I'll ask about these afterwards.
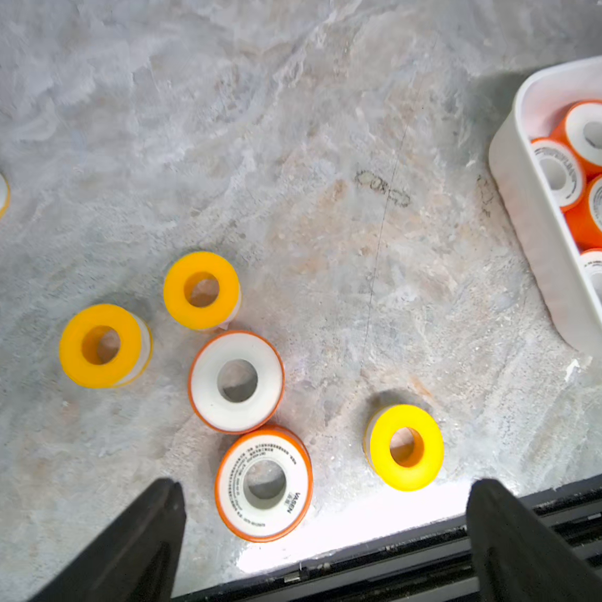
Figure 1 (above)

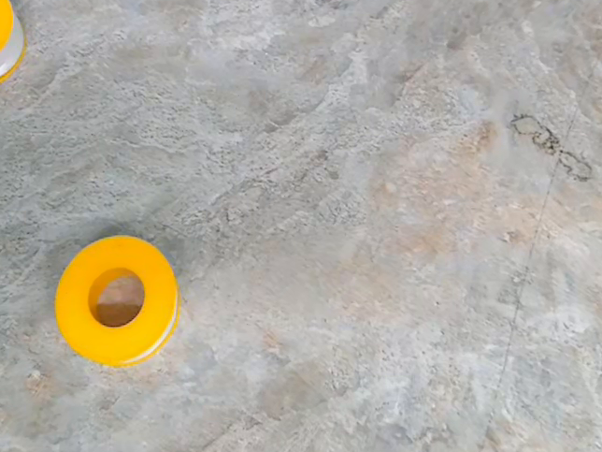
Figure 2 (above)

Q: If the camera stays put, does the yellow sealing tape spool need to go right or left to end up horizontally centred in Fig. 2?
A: right
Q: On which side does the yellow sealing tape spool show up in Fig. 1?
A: right
